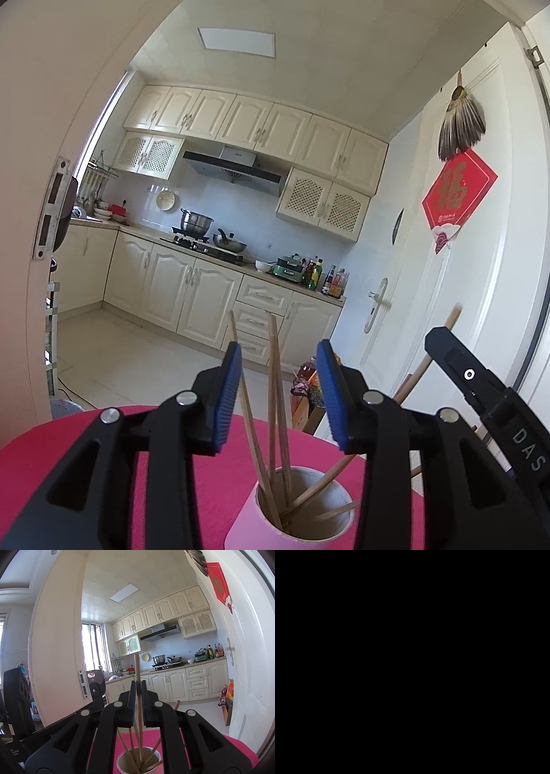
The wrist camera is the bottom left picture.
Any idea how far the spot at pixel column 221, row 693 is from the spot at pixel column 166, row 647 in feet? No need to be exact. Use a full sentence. The distance from the spot at pixel column 221, row 693 to the spot at pixel column 166, row 647 is 5 feet.
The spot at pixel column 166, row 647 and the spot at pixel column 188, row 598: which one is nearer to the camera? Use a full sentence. Comparing the spot at pixel column 166, row 647 with the spot at pixel column 188, row 598, the nearer to the camera is the spot at pixel column 188, row 598.
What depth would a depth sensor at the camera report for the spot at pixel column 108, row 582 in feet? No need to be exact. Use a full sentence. From the lens, the spot at pixel column 108, row 582 is about 4 feet away.
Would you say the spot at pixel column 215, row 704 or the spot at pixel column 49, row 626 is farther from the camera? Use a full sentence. Between the spot at pixel column 215, row 704 and the spot at pixel column 49, row 626, the object deeper in the scene is the spot at pixel column 215, row 704.
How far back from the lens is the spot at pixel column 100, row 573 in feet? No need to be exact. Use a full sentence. In camera coordinates, the spot at pixel column 100, row 573 has a depth of 4 feet.
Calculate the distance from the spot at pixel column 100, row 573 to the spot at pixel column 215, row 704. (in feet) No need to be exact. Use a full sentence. Measured point to point, the spot at pixel column 100, row 573 and the spot at pixel column 215, row 704 are 9 feet apart.
